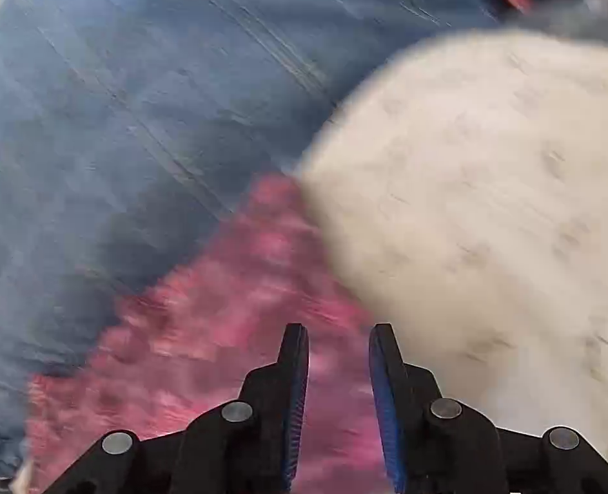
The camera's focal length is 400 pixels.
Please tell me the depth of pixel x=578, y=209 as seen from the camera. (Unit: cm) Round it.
19 centimetres
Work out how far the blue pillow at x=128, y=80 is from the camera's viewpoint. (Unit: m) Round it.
0.36 metres
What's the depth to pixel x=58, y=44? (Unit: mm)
334 millimetres
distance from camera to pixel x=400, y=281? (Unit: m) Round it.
0.25 metres
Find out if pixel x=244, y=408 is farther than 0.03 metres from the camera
yes
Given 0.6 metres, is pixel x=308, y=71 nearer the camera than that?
yes
